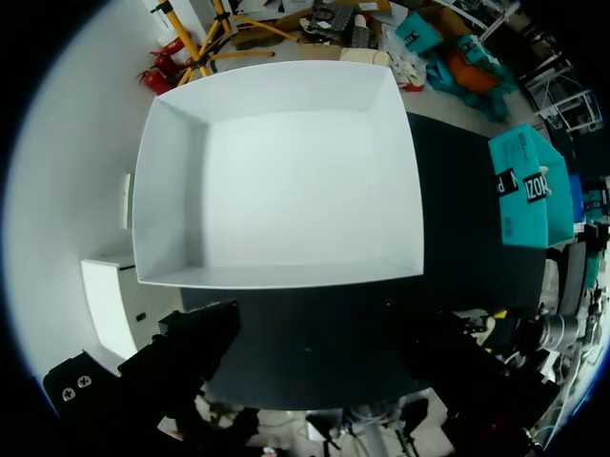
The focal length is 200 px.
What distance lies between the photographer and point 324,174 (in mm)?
341

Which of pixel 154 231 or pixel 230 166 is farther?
pixel 230 166

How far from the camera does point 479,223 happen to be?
1.145ft

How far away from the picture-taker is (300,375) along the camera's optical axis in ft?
1.142

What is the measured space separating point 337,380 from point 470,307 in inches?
14.07

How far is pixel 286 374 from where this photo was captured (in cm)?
34.8

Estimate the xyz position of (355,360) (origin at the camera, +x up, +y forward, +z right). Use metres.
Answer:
(-0.261, 0.348, 0.093)

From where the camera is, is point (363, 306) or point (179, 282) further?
point (363, 306)

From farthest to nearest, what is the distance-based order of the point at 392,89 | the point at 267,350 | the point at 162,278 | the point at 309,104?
the point at 267,350 > the point at 309,104 > the point at 162,278 > the point at 392,89

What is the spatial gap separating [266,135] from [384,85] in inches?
8.94

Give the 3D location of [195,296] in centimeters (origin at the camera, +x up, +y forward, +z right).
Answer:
(-12.5, 34.2, -22.9)

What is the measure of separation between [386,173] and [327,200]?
0.110 metres

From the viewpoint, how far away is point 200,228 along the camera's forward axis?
0.341m

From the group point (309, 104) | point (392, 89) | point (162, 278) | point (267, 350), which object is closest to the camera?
point (392, 89)

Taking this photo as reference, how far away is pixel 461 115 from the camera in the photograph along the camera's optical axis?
1.352 ft

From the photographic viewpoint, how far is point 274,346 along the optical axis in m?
0.346

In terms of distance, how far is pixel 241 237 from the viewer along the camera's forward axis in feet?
1.122

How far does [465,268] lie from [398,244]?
246 mm

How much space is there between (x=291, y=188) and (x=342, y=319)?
25.5 centimetres

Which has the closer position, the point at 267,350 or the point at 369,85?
the point at 369,85

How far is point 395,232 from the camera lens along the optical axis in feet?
0.921

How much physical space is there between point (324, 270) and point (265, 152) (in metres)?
0.230

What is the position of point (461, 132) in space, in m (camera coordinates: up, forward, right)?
(0.249, 0.345, 0.373)
